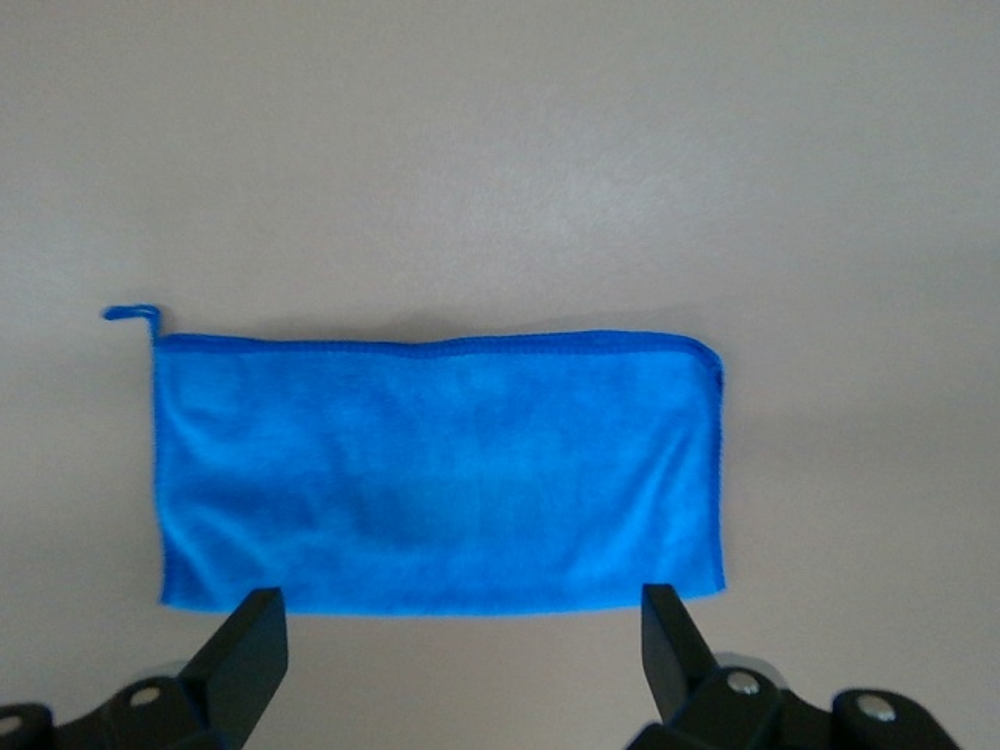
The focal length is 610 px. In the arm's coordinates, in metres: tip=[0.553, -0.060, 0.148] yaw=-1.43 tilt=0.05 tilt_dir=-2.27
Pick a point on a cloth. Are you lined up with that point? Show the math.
Cloth: pixel (485, 475)
Going straight down, the gripper lands at: (470, 448)
Offset right in the image ≈ 0.007 m
Offset up in the image ≈ -0.014 m
Image right, in the arm's axes = (cos(yaw), sin(yaw)) = (cos(-1.43), sin(-1.43)) = (0.140, -0.990)
Image up, in the arm's axes = (-sin(yaw), cos(yaw)) = (0.990, 0.140)
Move = offset right × image right + offset up × image up = 0.007 × (0.140, -0.990) + (-0.014) × (0.990, 0.140) = (-0.013, -0.009) m
New position = tip + move = (0.553, -0.060) + (-0.013, -0.009) = (0.540, -0.069) m
Length of the move = √((-0.013)² + (-0.009)²) = 0.016 m
Lined up (within 0.02 m)? 0.016 < 0.02, so yes
